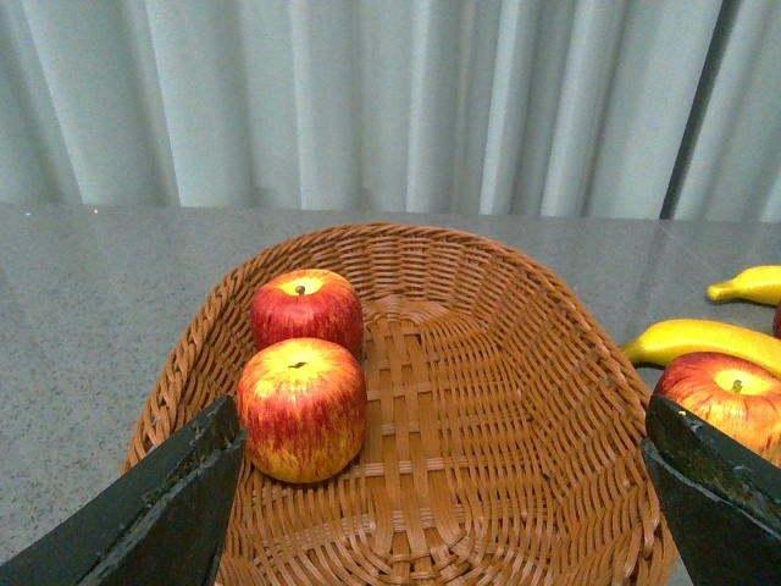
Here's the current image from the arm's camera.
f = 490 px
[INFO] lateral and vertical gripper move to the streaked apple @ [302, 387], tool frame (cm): 5 to the left / 8 down
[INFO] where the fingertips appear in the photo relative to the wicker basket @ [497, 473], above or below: above
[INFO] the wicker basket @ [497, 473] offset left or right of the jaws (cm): 5 to the right
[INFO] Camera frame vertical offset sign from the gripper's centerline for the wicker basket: down
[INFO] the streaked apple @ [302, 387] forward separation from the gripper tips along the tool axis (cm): 10
